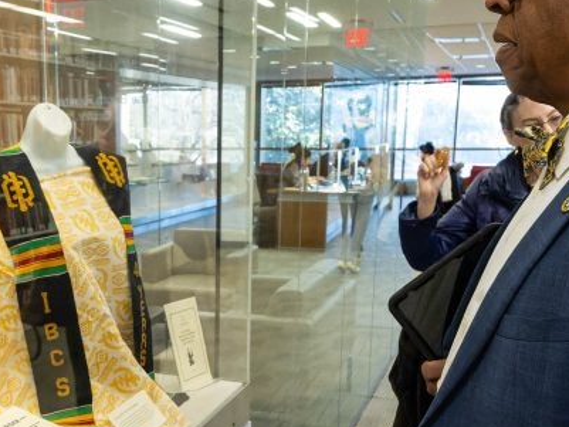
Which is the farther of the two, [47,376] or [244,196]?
[244,196]

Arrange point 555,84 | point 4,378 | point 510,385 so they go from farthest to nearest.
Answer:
point 4,378 → point 555,84 → point 510,385

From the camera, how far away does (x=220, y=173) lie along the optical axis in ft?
7.72

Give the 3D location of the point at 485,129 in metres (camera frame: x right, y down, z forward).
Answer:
(4.33, -1.76, 19.31)

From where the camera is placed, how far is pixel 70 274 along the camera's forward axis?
155 cm

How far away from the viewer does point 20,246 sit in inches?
58.3

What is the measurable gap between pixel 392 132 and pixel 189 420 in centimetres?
373

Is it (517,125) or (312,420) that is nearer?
(517,125)

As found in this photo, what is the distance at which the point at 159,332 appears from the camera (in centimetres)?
191

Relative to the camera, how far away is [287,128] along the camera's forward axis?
126 inches

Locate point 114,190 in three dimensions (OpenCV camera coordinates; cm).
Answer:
(-36, -5, 171)

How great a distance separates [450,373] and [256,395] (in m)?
2.01

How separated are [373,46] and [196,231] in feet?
7.99

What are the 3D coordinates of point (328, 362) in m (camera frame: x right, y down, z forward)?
(0.21, 0.74, 4.03)

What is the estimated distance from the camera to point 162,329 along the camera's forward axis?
192 cm

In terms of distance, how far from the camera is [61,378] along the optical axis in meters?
1.53

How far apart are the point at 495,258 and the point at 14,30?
1.22 meters

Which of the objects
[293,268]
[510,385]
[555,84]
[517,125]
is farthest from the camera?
[293,268]

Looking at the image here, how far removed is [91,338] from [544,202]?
0.88 m

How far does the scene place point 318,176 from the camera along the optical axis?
12.0ft

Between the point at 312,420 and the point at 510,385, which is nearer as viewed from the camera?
the point at 510,385

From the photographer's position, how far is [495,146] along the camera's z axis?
19.1 metres

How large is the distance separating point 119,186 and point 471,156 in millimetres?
18206
